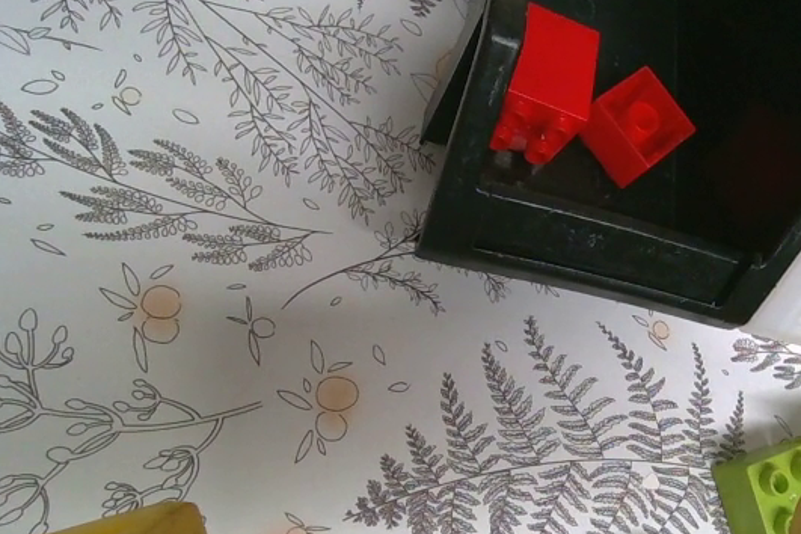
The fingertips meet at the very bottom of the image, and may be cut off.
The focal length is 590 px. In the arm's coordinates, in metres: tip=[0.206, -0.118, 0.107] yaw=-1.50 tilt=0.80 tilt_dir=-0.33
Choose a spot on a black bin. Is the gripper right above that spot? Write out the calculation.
Black bin: at (602, 249)
Where the gripper would land: (379, 502)
Gap right in the image: about 0.058 m
Gap up in the image: about 0.075 m
Image right, in the arm's axes = (cos(yaw), sin(yaw)) = (cos(-1.50), sin(-1.50)) = (0.071, -0.997)
Image up, in the arm's axes = (-sin(yaw), cos(yaw)) = (0.997, 0.071)
Move = gap right * image right + gap up * image up = 0.058 * (0.071, -0.997) + 0.075 * (0.997, 0.071) = (0.079, -0.053) m
Target = tip + move = (0.206, -0.118) + (0.079, -0.053) = (0.285, -0.171) m
Length of the move = sqrt(0.079^2 + (-0.053)^2) = 0.095 m
Lined up (within 0.02 m)? 0.095 >= 0.02, so no
